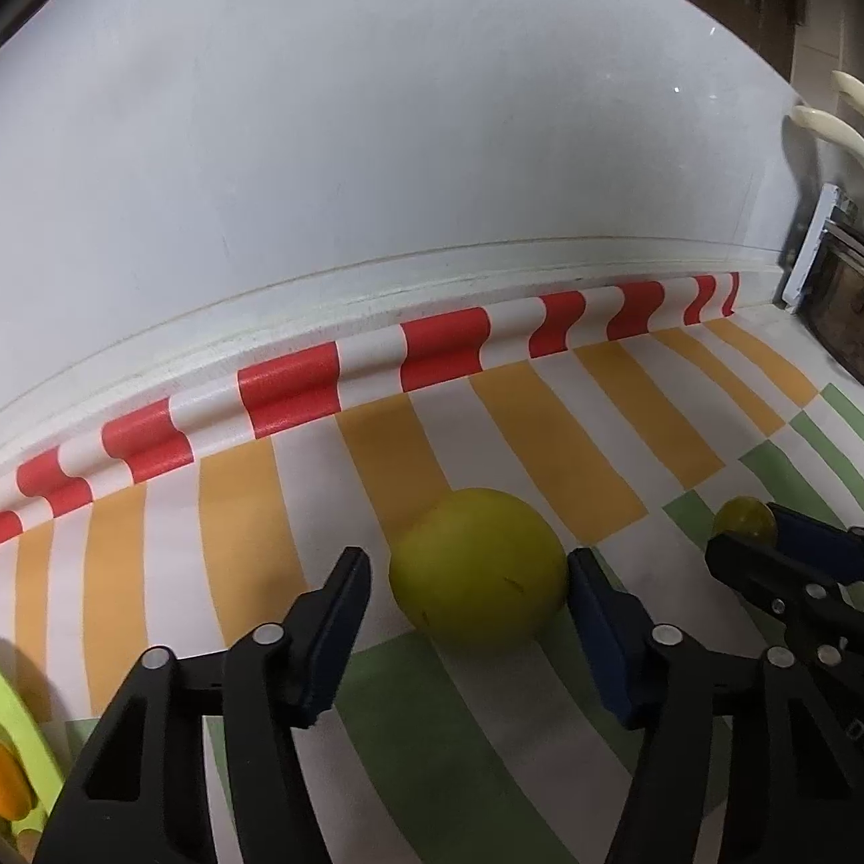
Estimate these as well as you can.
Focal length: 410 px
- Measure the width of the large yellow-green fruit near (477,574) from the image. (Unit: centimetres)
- 4.5 centimetres
